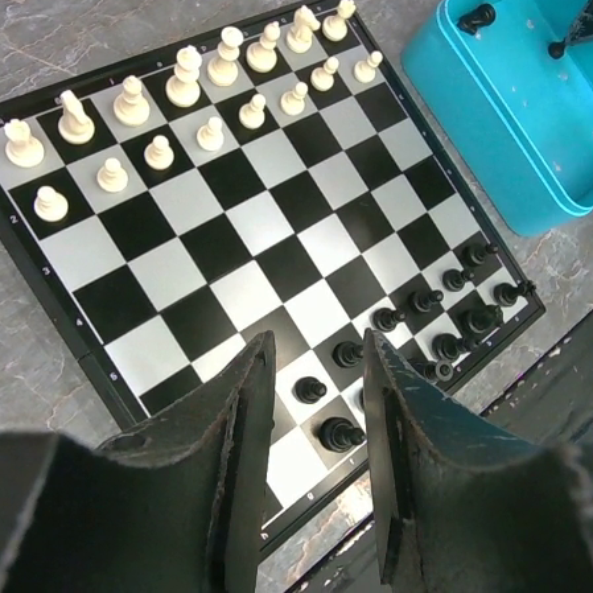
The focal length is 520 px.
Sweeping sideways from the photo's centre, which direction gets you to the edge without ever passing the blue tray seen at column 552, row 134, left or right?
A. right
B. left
B
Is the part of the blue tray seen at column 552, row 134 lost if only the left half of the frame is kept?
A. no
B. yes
B
